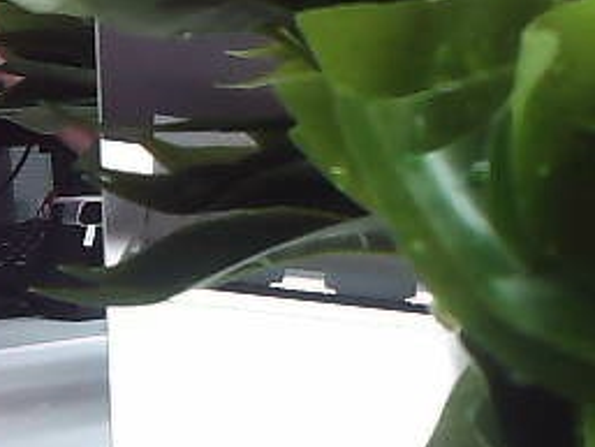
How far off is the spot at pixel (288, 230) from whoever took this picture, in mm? Around 209 millimetres.
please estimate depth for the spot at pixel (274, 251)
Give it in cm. About 21.2 centimetres.
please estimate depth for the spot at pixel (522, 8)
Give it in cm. Estimated at 15.1 centimetres.
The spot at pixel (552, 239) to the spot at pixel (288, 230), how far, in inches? About 3.5 inches apart.
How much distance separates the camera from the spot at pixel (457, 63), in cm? The depth is 15.3 centimetres.
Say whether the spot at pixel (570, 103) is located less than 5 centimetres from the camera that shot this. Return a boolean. False
